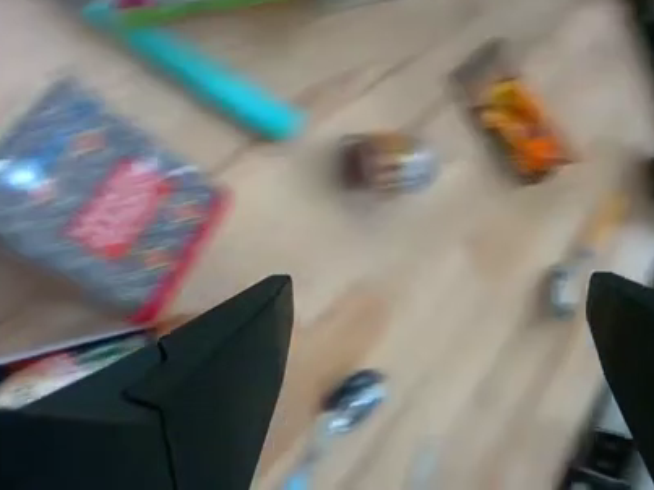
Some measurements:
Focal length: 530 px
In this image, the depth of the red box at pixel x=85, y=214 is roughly 19.0 centimeters.
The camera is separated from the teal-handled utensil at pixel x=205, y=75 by 25.8 centimeters.
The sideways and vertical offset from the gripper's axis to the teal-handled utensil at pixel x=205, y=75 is 10.4 centimeters to the left and 2.6 centimeters up.
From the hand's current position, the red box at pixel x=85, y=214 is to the left.
